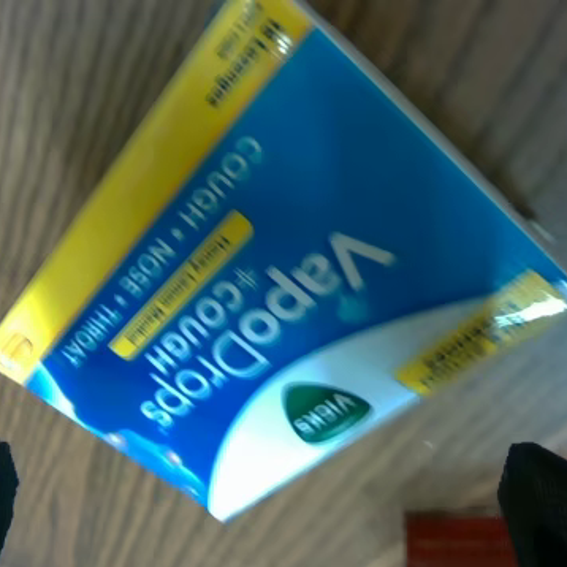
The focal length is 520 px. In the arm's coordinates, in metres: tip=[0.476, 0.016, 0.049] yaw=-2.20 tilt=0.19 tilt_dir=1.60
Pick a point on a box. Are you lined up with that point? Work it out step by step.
Box: pixel (295, 266)
Going straight down, the gripper lands at: (267, 381)
Offset right in the image ~ 0.005 m
Offset up in the image ~ 0.030 m
Image right, in the arm's axes = (cos(yaw), sin(yaw)) = (cos(-2.20), sin(-2.20)) = (-0.589, -0.808)
Image up, in the arm's axes = (-sin(yaw), cos(yaw)) = (0.808, -0.589)
Move = offset right * image right + offset up * image up = 0.005 * (-0.589, -0.808) + 0.030 * (0.808, -0.589) = (0.021, -0.022) m
New position = tip + move = (0.476, 0.016) + (0.021, -0.022) = (0.497, -0.006) m
Length of the move = sqrt(0.021**2 + (-0.022)**2) = 0.030 m
Lined up (within 0.02 m)? 0.030 >= 0.02, so no
